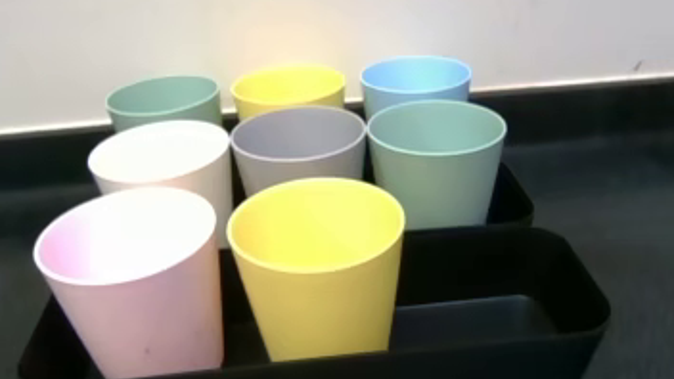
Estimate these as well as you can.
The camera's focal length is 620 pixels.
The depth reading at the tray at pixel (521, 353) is 26.2 cm.
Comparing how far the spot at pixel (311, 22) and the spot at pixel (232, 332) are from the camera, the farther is the spot at pixel (311, 22).
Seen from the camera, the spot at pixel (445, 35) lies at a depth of 48.0 cm.
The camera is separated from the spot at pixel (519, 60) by 49.4 cm.
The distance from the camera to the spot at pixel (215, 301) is 27.5 cm.
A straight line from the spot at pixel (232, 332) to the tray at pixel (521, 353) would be 15.1 cm long.
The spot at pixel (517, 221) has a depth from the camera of 34.7 cm.
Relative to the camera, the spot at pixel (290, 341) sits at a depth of 25.5 cm.
